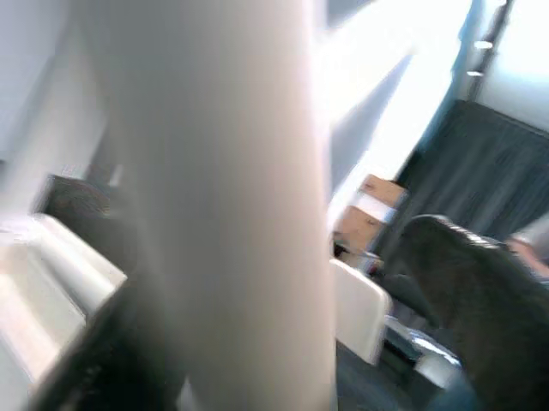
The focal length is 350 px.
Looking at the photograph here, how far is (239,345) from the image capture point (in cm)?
6.3

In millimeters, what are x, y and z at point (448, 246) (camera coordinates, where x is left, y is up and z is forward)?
(-40, -9, 81)

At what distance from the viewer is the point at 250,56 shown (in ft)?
0.14

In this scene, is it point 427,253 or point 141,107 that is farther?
point 427,253

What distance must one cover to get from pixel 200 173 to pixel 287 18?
2.3cm

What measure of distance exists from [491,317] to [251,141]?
2.24 inches

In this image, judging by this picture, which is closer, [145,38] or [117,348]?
[145,38]

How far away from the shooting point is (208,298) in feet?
0.20

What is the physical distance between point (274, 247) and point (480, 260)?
4.7cm

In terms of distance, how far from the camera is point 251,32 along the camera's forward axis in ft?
0.14

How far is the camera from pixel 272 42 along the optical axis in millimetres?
42

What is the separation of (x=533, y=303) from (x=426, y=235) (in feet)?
0.09

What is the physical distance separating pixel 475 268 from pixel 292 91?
0.06m

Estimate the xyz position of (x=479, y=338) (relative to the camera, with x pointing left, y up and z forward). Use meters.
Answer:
(-0.039, -0.026, 0.066)

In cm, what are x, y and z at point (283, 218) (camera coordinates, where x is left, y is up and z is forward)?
(-0.1, -0.2, 5.3)

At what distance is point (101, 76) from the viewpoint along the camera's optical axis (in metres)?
0.05

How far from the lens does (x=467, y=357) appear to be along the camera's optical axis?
0.07m

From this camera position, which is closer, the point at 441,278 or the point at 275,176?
the point at 275,176

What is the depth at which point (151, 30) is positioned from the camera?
0.04 m

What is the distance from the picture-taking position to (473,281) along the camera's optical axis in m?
0.07

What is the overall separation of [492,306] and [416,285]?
0.062 ft
